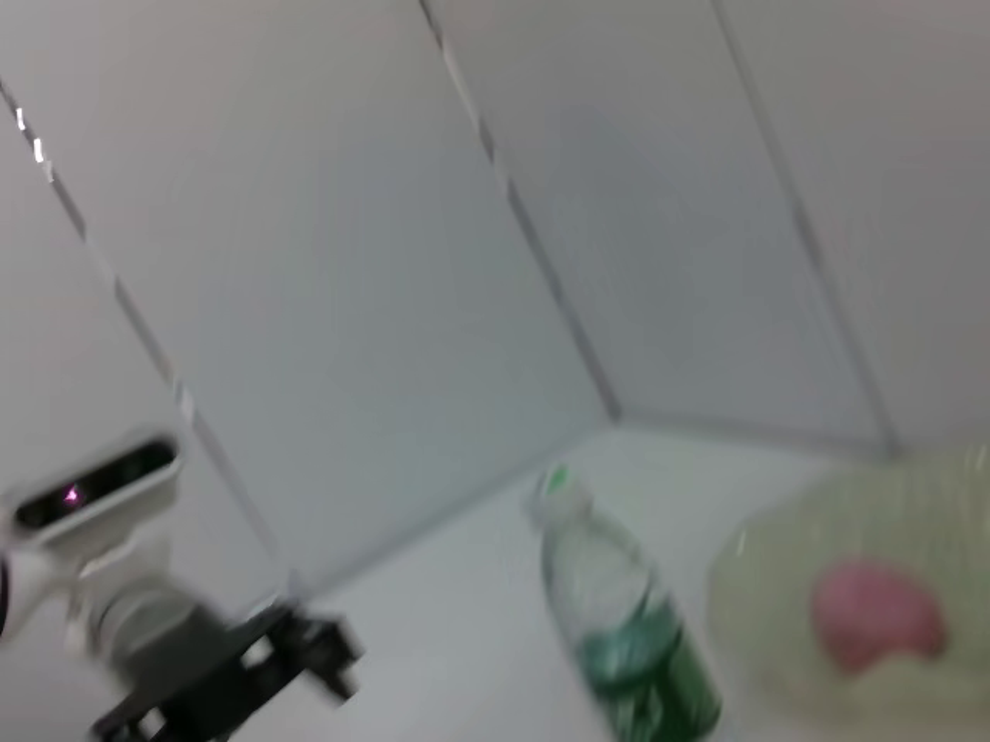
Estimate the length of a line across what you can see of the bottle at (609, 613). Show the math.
True size ≈ 5.4 cm
Opposite edges: (564, 636), (662, 587)
Size in pixels = √((662 − 564)² + (636 − 587)²) = 110 px
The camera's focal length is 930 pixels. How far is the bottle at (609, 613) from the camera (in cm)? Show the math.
Distance from the camera = focal length × true size / size in pixels = 930 × 5.4 / 110 = 45.7 cm
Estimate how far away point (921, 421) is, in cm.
66.2
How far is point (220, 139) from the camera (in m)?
0.908
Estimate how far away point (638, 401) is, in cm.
100.9
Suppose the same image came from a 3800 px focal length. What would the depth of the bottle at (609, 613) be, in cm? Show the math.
Distance from the camera = focal length × true size / size in pixels = 3800 × 5.4 / 110 = 186.5 cm
